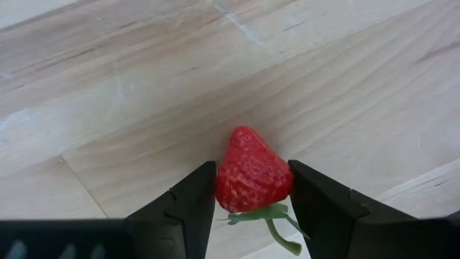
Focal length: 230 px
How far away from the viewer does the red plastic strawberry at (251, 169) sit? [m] 0.087
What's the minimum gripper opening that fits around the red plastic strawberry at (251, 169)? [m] 0.030
